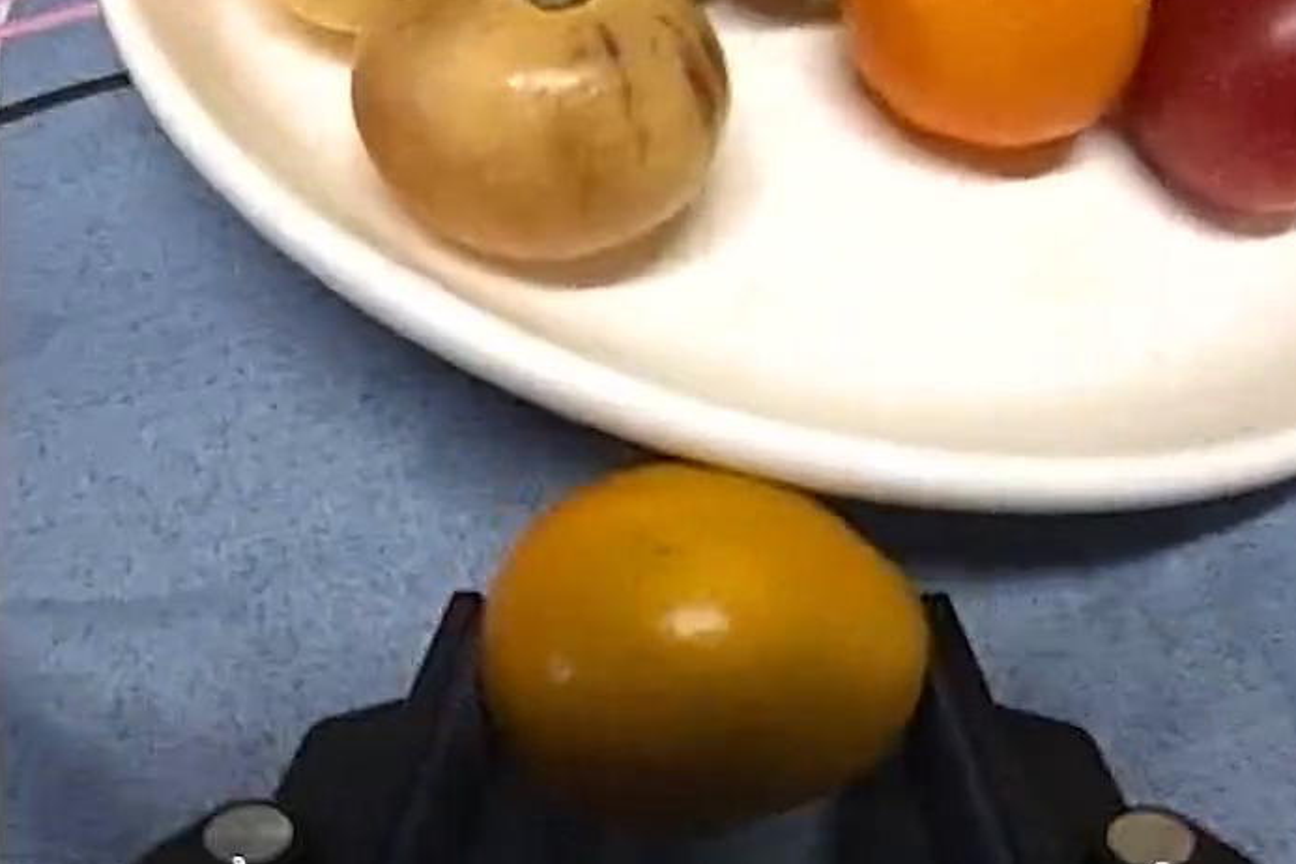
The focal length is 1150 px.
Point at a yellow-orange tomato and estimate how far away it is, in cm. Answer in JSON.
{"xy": [700, 646], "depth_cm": 9.3}
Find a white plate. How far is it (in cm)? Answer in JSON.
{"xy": [1070, 393], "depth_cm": 14.5}
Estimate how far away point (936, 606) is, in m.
0.114
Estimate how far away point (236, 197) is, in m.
0.114
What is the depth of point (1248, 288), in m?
0.160
